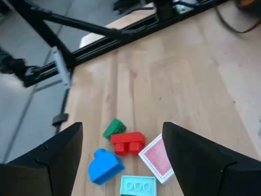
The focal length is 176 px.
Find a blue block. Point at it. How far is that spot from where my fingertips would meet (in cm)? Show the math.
Where the fingertips would meet: at (122, 129), depth ≈ 10.9 cm
Blue block: at (105, 165), depth ≈ 33.4 cm
Forward = object depth − fingertip depth = 33.4 − 10.9 = 22.5 cm
Right of the fingertips ≈ -1.1 cm
Down from the fingertips ≈ 10.9 cm
Distance = √(forward² + right² + down²) = √(22.5² + (-1.1)² + 10.9²) = 25.0 cm
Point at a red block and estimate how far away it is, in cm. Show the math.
Position in the image: (127, 142)
Opposite edges: (113, 145), (146, 142)
Apparent size = √((146 − 113)² + (145 − 142)²) = 33 px
True size ≈ 6.6 cm
Depth = focal length × true size ÷ apparent size = 176 × 6.6 ÷ 33 = 35.2 cm
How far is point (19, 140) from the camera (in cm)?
201.8
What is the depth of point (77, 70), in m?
0.649
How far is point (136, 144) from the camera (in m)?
0.334
